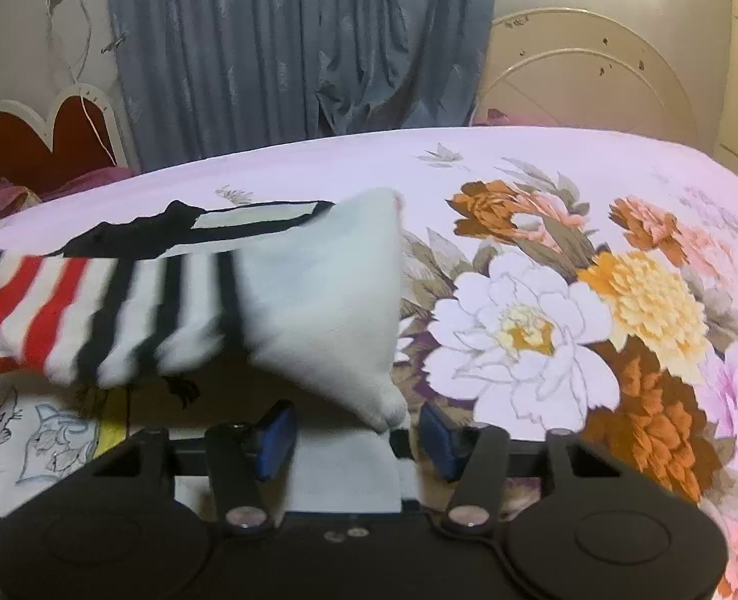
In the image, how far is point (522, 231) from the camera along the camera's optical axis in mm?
282

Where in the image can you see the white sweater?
(317,290)

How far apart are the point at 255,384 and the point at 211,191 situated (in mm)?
264

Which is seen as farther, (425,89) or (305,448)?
(425,89)

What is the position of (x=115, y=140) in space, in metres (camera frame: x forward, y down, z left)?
(1.222, -0.690, 1.058)

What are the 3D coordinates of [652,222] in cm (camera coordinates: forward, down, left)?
(29.1, -8.1, -28.0)

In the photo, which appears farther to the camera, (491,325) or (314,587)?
(491,325)

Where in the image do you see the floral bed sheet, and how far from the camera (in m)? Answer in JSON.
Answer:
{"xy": [546, 178], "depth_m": 0.356}

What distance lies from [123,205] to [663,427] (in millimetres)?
527

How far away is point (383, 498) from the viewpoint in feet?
0.432

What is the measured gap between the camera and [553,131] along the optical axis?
18.68 inches

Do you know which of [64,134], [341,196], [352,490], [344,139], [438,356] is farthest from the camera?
[64,134]

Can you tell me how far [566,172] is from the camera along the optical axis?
0.369 m

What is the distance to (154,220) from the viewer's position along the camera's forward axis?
30.9cm

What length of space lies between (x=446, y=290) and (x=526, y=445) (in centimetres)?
15.6

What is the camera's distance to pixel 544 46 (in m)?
1.198

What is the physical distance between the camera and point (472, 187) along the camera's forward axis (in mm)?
341

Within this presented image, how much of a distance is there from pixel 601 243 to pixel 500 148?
0.670 feet

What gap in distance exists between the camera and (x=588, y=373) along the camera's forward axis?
0.178 metres
